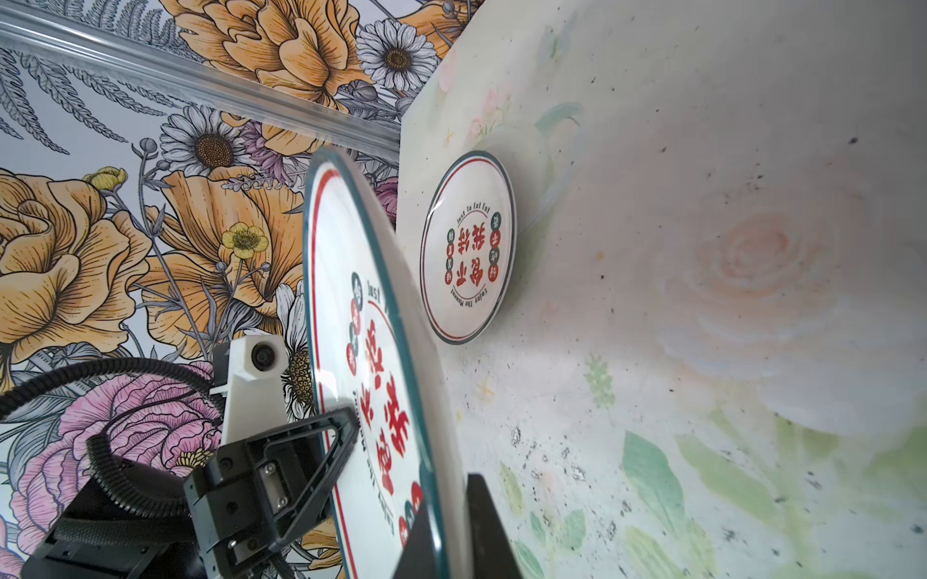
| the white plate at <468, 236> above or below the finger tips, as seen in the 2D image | above |
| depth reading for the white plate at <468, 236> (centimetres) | 38.4 |
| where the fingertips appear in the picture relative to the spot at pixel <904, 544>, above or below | above |
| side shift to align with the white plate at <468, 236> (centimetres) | 2.1 right |
